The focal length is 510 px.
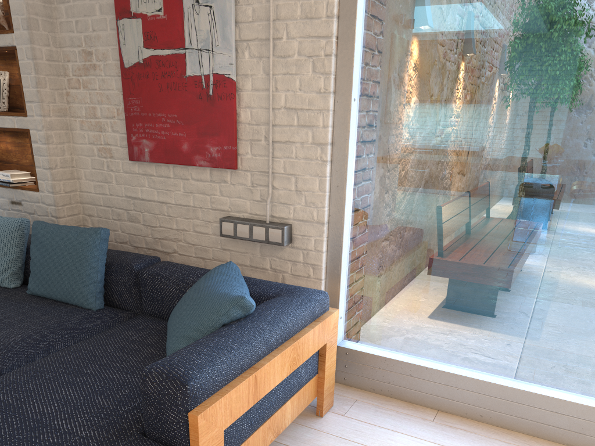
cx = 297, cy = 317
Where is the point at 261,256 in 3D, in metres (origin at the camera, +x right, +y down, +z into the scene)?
(-0.19, -0.33, 2.75)

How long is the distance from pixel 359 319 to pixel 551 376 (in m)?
0.95

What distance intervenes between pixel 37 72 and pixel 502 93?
2493mm

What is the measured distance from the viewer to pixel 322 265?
2.60m

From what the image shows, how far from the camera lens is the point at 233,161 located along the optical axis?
2607 mm

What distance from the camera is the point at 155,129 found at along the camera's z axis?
2.78 m

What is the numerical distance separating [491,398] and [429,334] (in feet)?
1.37

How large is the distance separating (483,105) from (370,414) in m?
1.49

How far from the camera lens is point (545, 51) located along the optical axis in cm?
195

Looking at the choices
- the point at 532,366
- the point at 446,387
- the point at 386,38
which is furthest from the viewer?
the point at 446,387

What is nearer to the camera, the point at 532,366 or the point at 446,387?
the point at 532,366

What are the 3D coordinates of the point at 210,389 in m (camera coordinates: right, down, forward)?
(-0.28, 0.23, 1.61)

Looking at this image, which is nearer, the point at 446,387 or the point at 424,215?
the point at 424,215

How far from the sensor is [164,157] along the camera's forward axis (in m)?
2.81

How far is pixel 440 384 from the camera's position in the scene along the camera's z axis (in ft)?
8.33

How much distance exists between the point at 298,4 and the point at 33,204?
6.81 feet

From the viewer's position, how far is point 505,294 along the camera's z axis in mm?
2310

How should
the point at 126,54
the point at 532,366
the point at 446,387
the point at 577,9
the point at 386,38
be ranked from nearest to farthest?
the point at 577,9, the point at 386,38, the point at 532,366, the point at 446,387, the point at 126,54

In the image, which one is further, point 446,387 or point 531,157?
point 446,387

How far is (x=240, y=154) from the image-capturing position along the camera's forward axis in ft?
8.57

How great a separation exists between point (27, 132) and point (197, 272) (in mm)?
1776

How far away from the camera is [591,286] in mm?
2136

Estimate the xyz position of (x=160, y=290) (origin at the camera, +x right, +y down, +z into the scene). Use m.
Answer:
(-0.69, -0.14, 2.55)
